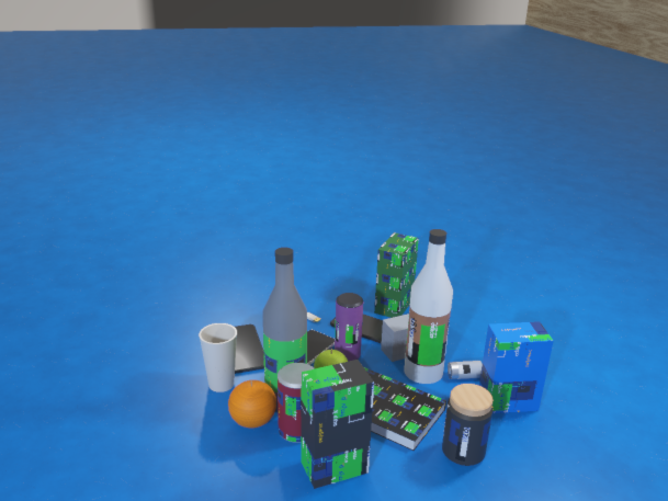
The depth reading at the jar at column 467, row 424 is 1.02 m.
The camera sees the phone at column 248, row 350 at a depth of 1.32 m.
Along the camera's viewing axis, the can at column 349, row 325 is 1.26 m out.
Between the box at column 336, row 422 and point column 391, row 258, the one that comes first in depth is the box at column 336, row 422.
